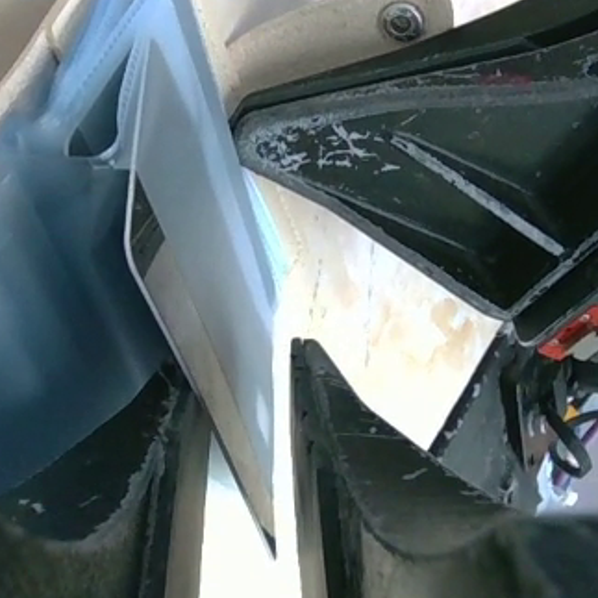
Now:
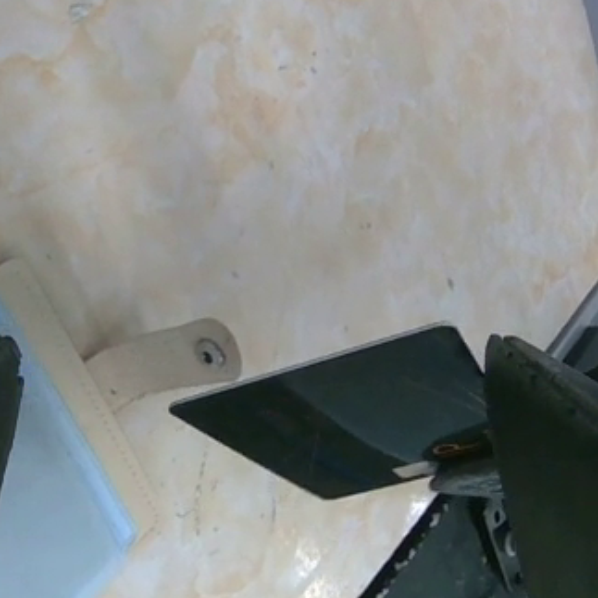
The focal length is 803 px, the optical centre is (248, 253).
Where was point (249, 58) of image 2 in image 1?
out of view
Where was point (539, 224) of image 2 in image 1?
hidden
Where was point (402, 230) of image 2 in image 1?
hidden
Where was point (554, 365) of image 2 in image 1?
on the gripper
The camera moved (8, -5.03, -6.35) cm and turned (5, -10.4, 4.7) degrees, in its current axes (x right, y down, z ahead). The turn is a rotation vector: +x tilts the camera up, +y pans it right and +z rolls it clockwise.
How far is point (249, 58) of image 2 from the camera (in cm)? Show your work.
In image 1: out of view, so can't triangulate
Depth by eye ≈ 32.4 cm
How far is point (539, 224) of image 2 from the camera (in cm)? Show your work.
In image 1: hidden, so can't triangulate
Depth by eye ≈ 50.6 cm
